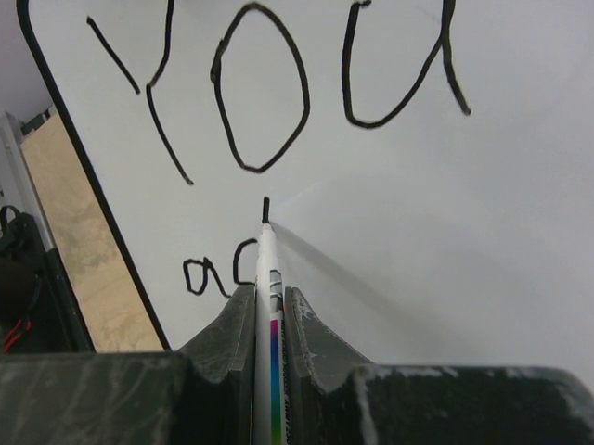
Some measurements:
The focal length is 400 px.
For the spot at pixel (317, 52) versus the spot at pixel (77, 105), the deeper object is the spot at pixel (77, 105).
In this image, the depth of the spot at pixel (209, 230) is roughly 20.3 centimetres.
Of the spot at pixel (25, 240) and the spot at pixel (537, 95), the more distant from the viewpoint is the spot at pixel (25, 240).
Of the spot at pixel (563, 248) and the spot at pixel (390, 286), the camera is farther from the spot at pixel (390, 286).
